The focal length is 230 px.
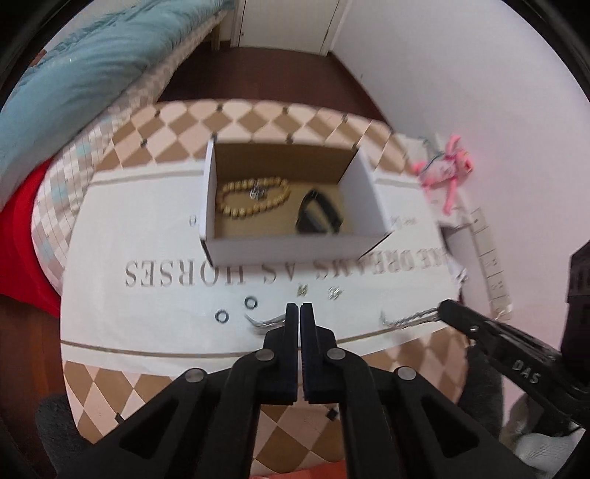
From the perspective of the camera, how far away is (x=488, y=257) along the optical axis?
0.632 meters

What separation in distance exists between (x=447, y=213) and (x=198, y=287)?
874 mm

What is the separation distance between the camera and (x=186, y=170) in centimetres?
27.1

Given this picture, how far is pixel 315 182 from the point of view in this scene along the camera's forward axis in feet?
1.003

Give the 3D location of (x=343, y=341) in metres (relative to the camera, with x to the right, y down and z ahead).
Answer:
(0.052, 0.101, 0.235)

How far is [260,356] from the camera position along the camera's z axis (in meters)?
0.076

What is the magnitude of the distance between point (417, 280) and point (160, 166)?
15.84 inches

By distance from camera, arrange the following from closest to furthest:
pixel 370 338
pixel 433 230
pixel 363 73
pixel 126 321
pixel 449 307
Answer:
pixel 449 307, pixel 126 321, pixel 370 338, pixel 433 230, pixel 363 73

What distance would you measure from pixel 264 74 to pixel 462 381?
179.2 cm

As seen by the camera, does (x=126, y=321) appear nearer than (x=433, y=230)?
Yes

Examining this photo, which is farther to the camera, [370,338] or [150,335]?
[370,338]

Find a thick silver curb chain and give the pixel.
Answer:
[266, 321]

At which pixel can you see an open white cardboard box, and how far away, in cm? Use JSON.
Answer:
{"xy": [291, 247], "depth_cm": 21.3}

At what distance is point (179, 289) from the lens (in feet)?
0.708

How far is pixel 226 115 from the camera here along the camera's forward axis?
33.0 cm

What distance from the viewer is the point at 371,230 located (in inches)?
9.67

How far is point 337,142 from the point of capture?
0.360 metres

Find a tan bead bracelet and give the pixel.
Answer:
(253, 198)

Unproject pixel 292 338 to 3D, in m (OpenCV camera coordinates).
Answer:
(-0.002, 0.037, 0.090)

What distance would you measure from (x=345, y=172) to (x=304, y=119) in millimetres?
159

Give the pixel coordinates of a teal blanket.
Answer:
(73, 66)
